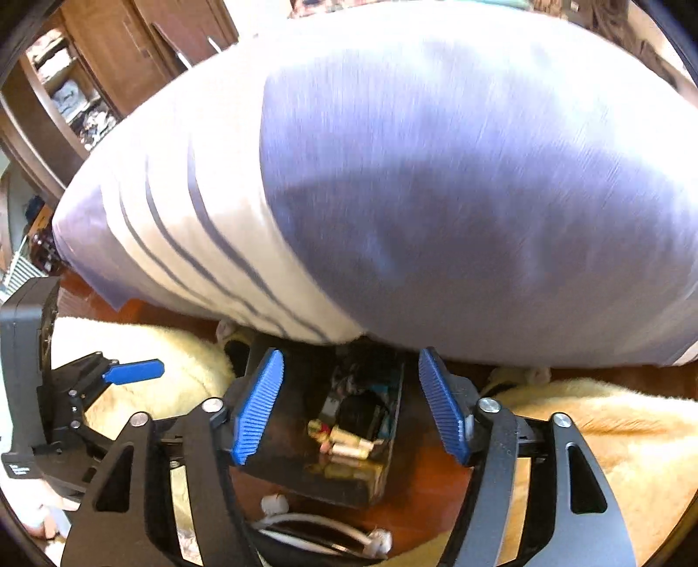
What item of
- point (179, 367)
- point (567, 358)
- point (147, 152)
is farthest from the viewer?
point (179, 367)

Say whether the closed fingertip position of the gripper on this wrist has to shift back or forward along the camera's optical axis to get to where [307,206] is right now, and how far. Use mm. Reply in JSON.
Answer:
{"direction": "back", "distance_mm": 25}

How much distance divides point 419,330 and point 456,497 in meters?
0.380

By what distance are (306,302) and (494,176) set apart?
145mm

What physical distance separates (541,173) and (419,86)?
51mm

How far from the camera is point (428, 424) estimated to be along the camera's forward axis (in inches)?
16.32

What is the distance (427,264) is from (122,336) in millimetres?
418

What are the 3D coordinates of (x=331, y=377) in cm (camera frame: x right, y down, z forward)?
(-3.1, 16.9, 48.5)

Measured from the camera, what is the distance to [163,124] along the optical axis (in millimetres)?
116

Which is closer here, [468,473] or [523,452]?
[523,452]

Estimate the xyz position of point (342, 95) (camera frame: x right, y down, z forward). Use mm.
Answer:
(-2, -71, 81)

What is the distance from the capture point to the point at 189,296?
250mm

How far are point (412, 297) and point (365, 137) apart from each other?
0.085 m

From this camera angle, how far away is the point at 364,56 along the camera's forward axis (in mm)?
76

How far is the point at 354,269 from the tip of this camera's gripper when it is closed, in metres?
0.045

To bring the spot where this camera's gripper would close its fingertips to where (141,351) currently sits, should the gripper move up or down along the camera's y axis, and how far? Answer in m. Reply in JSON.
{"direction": "down", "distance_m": 0.058}

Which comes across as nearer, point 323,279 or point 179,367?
point 323,279

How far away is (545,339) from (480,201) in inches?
5.33

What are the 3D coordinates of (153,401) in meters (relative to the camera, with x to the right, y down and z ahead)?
(-0.272, 0.159, 0.279)

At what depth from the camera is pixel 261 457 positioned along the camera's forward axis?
1.040 feet

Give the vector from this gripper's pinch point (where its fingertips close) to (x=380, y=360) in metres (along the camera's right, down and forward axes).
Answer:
(0.058, 0.097, 0.353)

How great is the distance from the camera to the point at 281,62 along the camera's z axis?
3.43 inches

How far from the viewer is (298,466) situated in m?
0.339

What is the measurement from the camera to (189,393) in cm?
33.0

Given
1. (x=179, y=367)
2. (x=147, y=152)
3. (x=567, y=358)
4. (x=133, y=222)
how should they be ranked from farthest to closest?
(x=179, y=367), (x=567, y=358), (x=133, y=222), (x=147, y=152)

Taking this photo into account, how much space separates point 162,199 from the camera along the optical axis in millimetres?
128

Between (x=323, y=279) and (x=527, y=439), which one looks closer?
(x=527, y=439)
